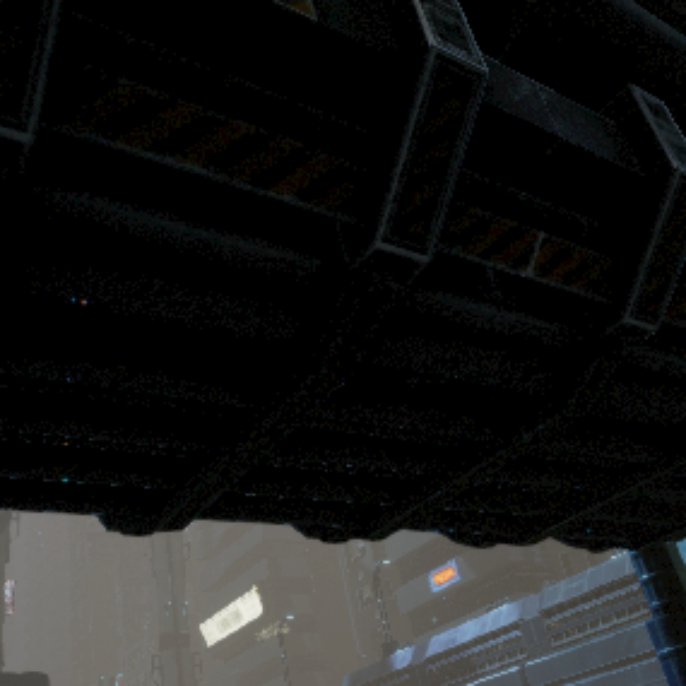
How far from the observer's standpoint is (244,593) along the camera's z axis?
61020 millimetres

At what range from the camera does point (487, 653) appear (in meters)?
26.4

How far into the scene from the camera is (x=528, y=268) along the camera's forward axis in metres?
3.05

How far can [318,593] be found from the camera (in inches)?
2399

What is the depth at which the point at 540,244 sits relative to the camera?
3.06 metres

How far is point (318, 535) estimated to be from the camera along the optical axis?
4.89m

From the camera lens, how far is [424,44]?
253 centimetres

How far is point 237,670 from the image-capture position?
60.7 metres

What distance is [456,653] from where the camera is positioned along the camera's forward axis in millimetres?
27499
